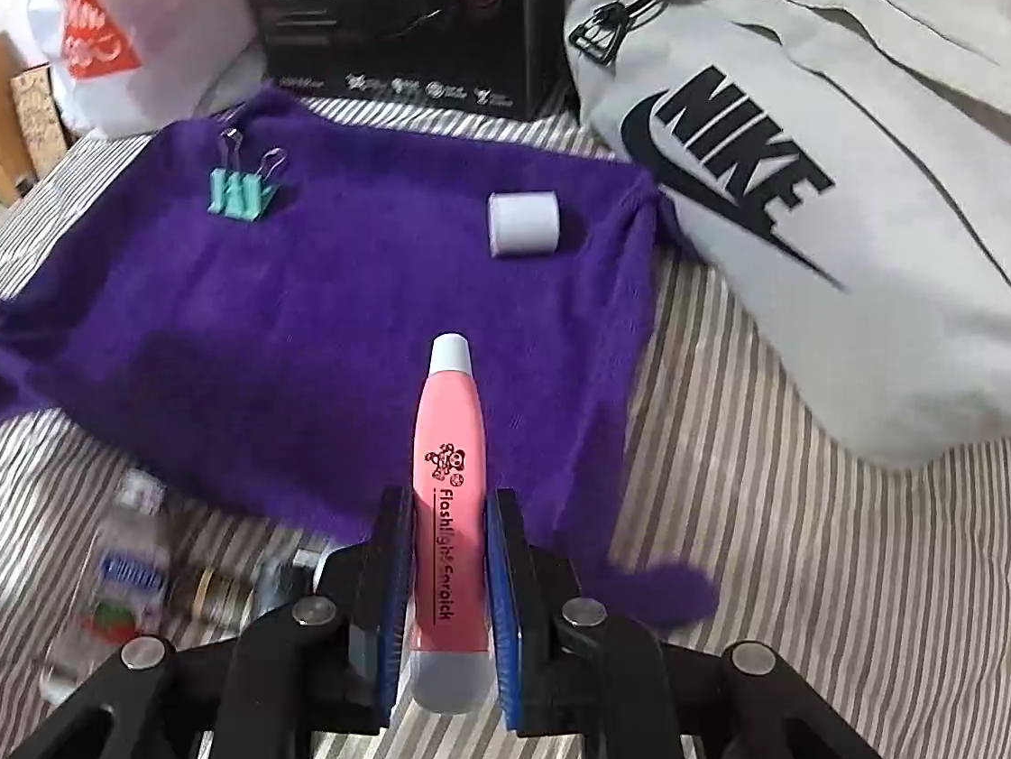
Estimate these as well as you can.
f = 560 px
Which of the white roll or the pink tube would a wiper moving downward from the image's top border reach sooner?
The white roll
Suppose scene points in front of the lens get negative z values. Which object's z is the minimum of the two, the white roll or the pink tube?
The white roll
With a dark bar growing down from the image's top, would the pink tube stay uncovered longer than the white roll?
Yes
